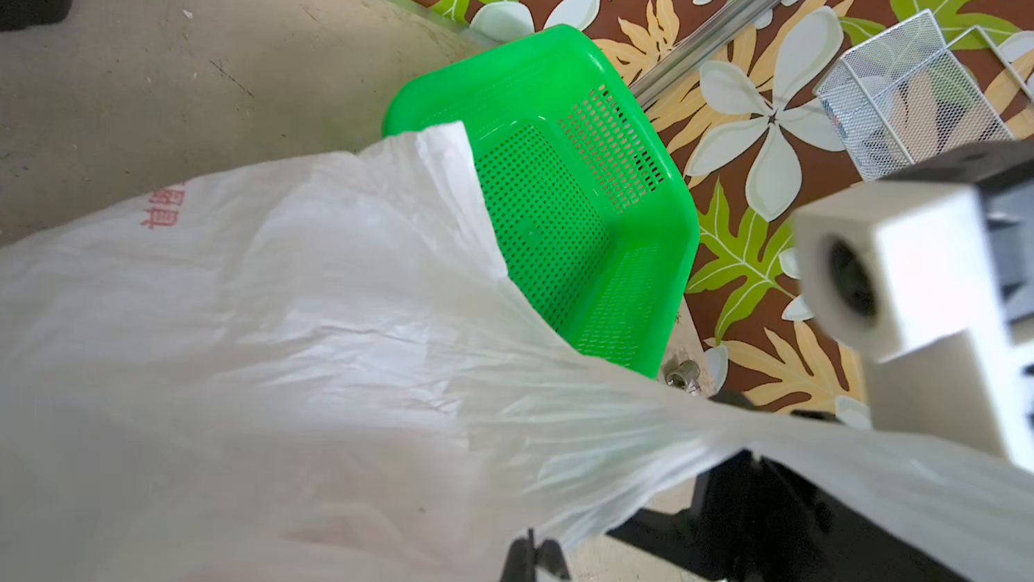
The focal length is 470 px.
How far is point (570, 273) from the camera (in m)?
0.505
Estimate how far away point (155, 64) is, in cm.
28.9
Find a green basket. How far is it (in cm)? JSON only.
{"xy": [588, 200], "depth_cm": 58.2}
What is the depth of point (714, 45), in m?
0.716
